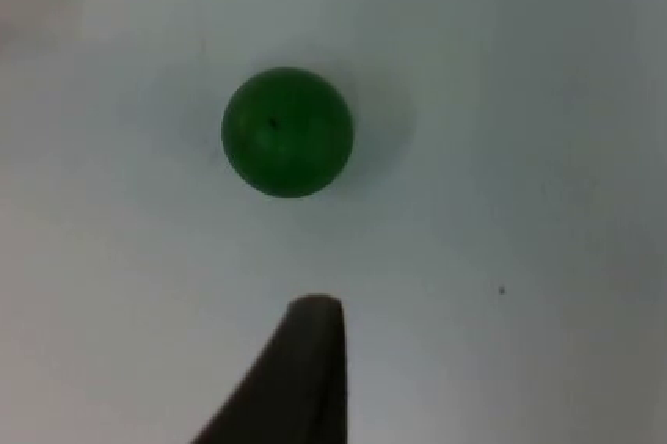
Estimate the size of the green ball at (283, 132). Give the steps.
True size: about 4.4 cm
Endpoints: (222, 132), (353, 132)
Apparent size = 353 - 222 = 131 px
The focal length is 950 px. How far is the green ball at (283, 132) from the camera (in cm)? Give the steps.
Distance = focal length * true size / apparent size = 950 * 4.4 / 131 = 31.9 cm
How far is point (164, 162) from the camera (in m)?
0.35
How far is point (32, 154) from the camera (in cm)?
35.3
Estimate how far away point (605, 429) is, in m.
0.33
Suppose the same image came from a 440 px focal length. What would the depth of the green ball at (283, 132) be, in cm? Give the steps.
Distance = focal length * true size / apparent size = 440 * 4.4 / 131 = 14.8 cm
